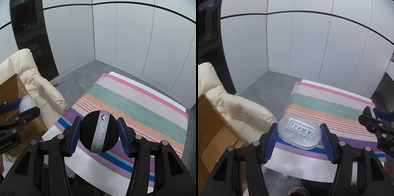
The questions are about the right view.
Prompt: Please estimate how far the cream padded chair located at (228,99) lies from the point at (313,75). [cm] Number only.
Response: 118.7

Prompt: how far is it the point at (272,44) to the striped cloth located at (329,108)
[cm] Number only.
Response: 130.0

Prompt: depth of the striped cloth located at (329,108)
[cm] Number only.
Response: 44.1

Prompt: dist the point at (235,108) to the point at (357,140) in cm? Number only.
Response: 56.6

